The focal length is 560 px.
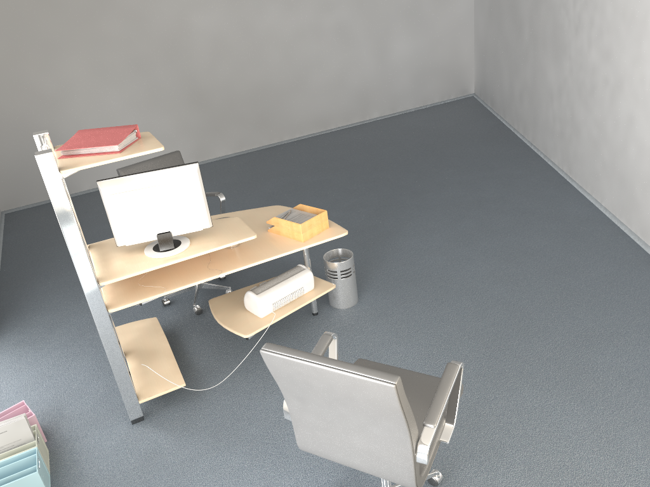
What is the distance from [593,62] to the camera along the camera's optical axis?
4734mm

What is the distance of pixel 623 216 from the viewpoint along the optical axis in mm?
4485

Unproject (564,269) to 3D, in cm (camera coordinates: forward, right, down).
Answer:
(405, 172, 18)

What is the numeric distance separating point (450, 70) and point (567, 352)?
6.44 meters

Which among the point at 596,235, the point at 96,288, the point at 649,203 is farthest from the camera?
the point at 596,235

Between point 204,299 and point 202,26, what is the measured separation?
4.09 m

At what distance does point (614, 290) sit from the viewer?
3.73 meters

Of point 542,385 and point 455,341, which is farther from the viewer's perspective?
point 455,341

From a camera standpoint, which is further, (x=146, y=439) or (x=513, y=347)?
(x=513, y=347)

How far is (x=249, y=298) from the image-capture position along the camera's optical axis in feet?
11.2

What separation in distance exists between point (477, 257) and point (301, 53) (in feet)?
14.5

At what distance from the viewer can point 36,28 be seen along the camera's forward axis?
20.1 ft

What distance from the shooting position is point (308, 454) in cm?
279

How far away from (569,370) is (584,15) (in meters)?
3.27

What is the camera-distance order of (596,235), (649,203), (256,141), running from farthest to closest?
(256,141)
(596,235)
(649,203)

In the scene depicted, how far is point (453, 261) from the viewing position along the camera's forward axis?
4.34 meters

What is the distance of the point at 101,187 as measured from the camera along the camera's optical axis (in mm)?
2861

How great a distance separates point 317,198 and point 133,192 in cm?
311

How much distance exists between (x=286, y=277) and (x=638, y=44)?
9.81ft

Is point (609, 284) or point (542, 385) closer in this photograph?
point (542, 385)

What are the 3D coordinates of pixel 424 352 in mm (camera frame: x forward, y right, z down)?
(3389, 598, 659)

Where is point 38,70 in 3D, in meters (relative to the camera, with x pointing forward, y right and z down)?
(6.28, -3.20, -1.94)

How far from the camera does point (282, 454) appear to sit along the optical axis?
2.81m
